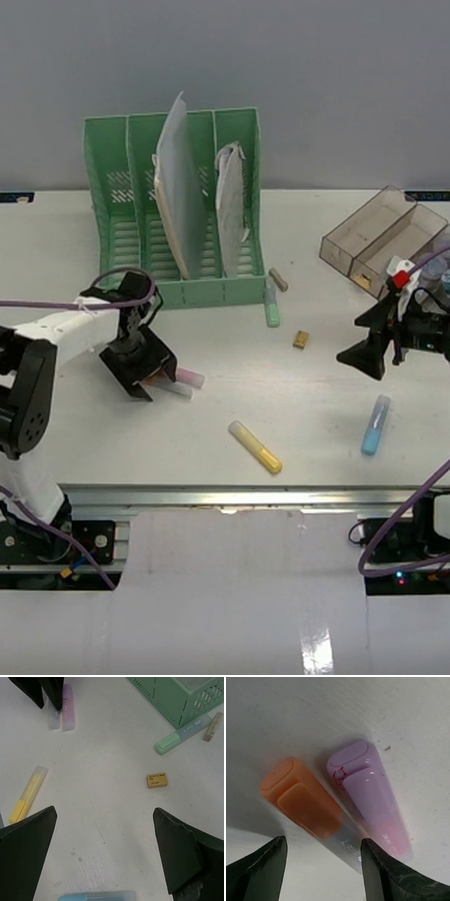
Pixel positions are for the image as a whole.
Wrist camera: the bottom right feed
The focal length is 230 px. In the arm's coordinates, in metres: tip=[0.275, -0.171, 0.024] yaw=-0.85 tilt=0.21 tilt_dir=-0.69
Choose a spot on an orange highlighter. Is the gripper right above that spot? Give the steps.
Orange highlighter: pixel (301, 803)
Going straight down, the gripper lands at: (323, 841)
Error right in the image ≈ -0.010 m
Error up in the image ≈ 0.046 m
Image right, in the arm's axes = (cos(yaw), sin(yaw)) = (cos(-0.85), sin(-0.85)) = (0.660, -0.751)
Image up, in the arm's axes = (-sin(yaw), cos(yaw)) = (0.751, 0.660)
Move = error right × image right + error up × image up = -0.010 × (0.660, -0.751) + 0.046 × (0.751, 0.660) = (0.028, 0.038) m
Target = tip + move = (0.275, -0.171) + (0.028, 0.038) = (0.303, -0.133) m
Distance to move = √(0.028² + 0.038²) = 0.047 m
Lined up (within 0.02 m)? 0.047 ≥ 0.02, so no
